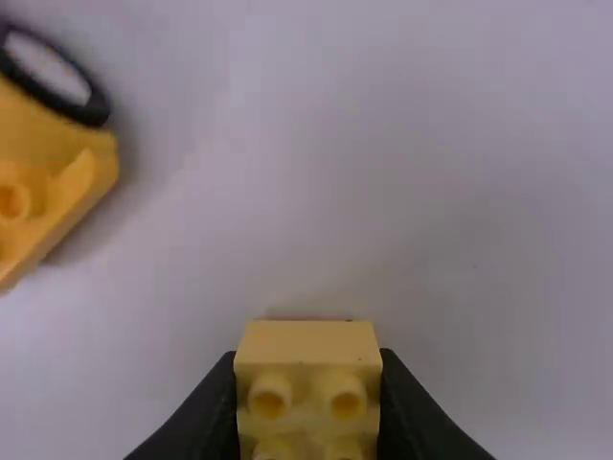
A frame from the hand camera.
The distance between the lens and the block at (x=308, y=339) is 8.4 cm.
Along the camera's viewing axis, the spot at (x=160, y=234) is 9.6 cm out.
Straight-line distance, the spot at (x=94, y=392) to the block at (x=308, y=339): 7.1 cm.
